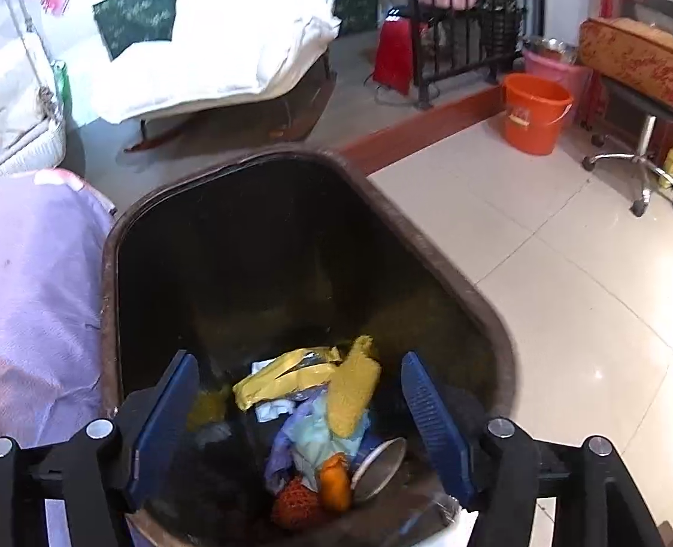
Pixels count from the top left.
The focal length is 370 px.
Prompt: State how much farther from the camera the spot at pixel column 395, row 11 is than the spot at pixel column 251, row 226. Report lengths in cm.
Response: 95.0

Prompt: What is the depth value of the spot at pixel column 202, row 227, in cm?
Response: 31.9

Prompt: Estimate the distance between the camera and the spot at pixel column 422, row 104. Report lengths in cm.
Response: 129.7

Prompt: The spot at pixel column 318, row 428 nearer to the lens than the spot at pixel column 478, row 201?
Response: Yes

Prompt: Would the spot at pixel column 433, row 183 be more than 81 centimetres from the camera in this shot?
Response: Yes

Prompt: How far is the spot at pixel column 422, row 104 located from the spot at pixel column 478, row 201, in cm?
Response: 47.1

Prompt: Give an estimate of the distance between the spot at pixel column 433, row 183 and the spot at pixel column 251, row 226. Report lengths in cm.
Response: 98.0

